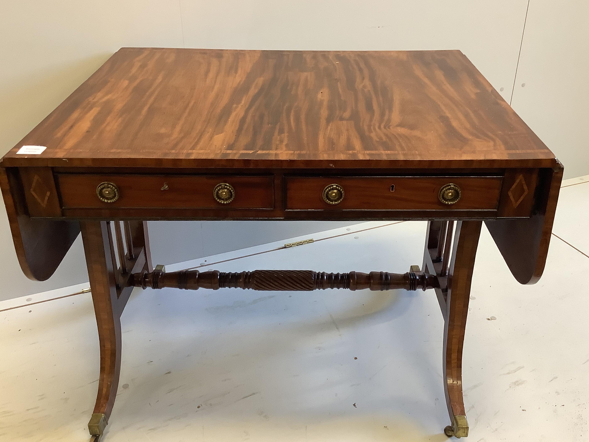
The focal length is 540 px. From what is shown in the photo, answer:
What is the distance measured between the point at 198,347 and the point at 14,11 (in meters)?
1.12

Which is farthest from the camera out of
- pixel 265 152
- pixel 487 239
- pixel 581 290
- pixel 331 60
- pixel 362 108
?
pixel 487 239

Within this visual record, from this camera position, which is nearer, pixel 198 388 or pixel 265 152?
pixel 265 152

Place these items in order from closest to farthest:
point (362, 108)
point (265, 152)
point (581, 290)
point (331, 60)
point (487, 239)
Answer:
1. point (265, 152)
2. point (362, 108)
3. point (331, 60)
4. point (581, 290)
5. point (487, 239)

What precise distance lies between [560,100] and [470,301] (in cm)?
116

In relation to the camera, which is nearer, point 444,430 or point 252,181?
point 252,181

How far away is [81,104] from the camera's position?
1257 mm

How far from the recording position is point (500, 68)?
2252 millimetres

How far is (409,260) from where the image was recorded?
83.5 inches

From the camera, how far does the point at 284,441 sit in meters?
1.40

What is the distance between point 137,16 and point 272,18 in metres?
0.45

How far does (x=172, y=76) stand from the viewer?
1.41 m

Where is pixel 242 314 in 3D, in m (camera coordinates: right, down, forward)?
(-0.18, 0.32, 1.86)

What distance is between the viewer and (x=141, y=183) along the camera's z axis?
1076mm

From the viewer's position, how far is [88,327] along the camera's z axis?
5.85 ft

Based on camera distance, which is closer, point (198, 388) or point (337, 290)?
point (198, 388)

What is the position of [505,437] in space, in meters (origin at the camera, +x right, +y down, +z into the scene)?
(0.56, 0.57, 1.41)

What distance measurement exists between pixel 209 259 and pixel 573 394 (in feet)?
4.37

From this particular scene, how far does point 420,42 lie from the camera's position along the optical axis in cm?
207

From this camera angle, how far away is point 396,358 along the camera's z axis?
1659mm

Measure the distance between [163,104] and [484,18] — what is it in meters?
1.46

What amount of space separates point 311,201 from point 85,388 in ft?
3.08

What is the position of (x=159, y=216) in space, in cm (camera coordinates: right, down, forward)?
(-28, -1, 112)
